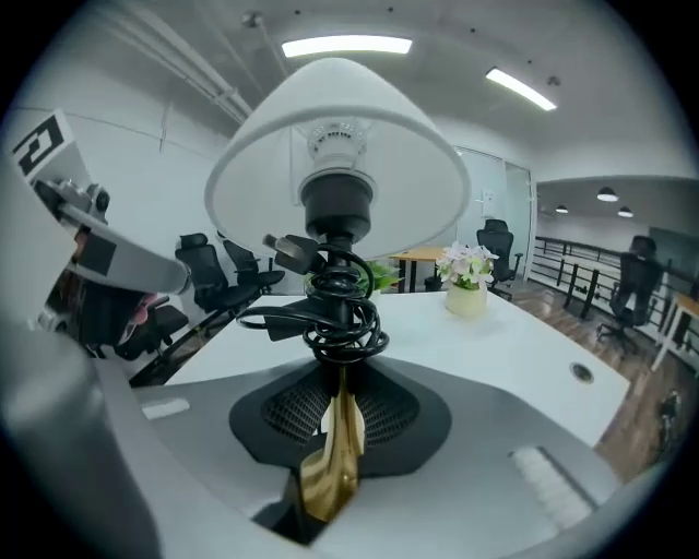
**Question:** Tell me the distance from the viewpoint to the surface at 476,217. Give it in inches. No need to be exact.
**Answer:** 85 in

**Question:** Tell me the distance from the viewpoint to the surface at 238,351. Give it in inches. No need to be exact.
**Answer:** 11 in

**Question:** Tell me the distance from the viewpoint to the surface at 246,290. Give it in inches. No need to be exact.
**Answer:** 58 in

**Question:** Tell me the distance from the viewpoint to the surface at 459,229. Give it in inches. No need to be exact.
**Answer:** 88 in

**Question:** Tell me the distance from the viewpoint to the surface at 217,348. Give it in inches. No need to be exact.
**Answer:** 11 in

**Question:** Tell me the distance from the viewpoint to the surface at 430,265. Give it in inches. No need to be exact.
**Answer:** 89 in

